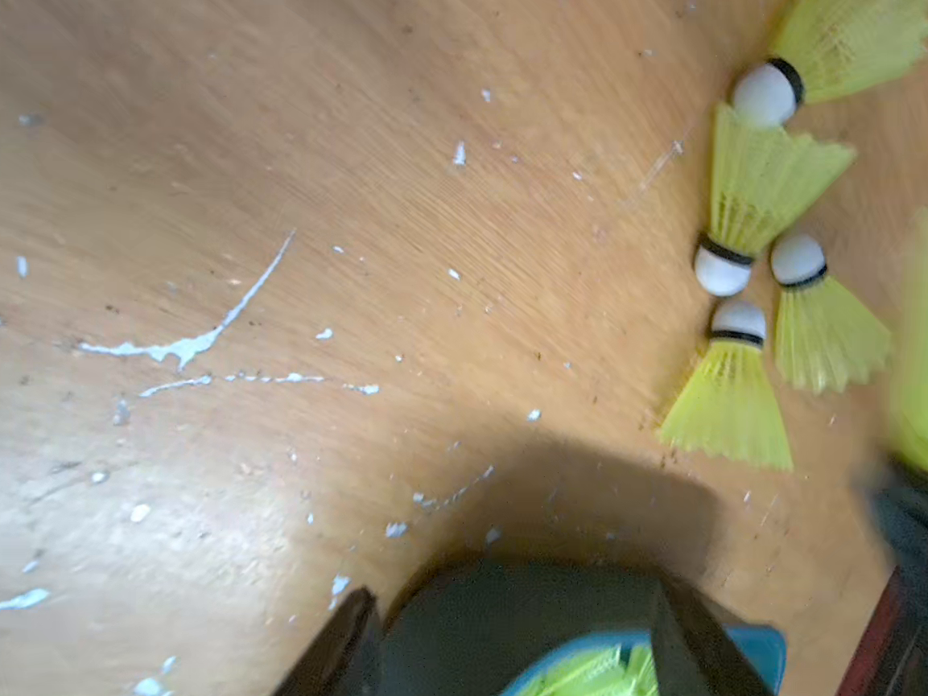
the neon yellow-green shuttlecock at (831, 335) camera distance = 306mm.
the neon yellow-green shuttlecock at (831, 335) left-right relation to gripper = Right.
